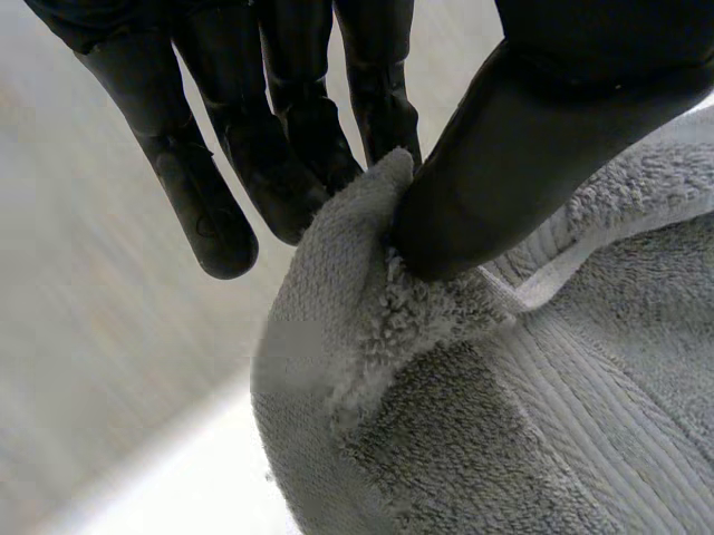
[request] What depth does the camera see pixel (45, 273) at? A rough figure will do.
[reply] ~466 mm
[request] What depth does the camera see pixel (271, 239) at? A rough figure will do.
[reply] ~598 mm
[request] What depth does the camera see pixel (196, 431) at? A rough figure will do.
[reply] ~553 mm
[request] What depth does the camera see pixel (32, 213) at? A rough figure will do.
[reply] ~458 mm
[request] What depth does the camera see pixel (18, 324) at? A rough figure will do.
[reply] ~457 mm
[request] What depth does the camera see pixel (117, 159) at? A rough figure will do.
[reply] ~495 mm
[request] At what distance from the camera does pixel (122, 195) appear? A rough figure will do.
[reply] ~499 mm
